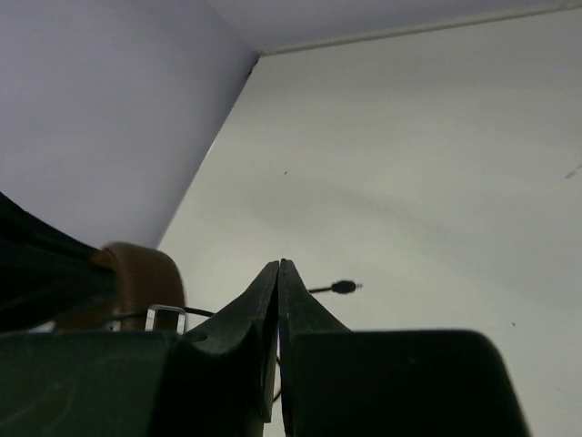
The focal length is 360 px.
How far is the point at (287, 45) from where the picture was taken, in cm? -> The depth is 76.4 cm.
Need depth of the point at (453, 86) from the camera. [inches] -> It's roughly 17.0 in from the lens.
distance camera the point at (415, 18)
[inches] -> Its depth is about 20.7 in.
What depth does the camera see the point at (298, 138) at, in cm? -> Maybe 59.3 cm.
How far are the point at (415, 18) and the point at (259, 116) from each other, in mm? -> roughly 319 mm
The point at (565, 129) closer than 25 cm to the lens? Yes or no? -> no
